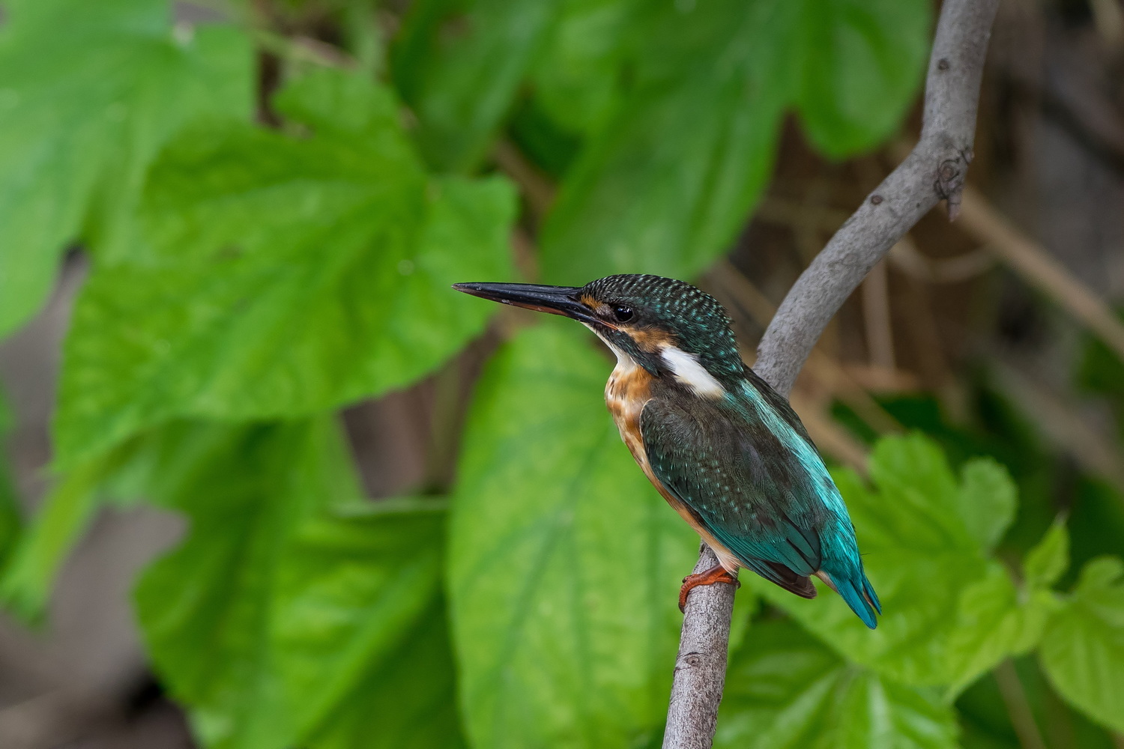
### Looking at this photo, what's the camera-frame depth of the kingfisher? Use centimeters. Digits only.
35.9

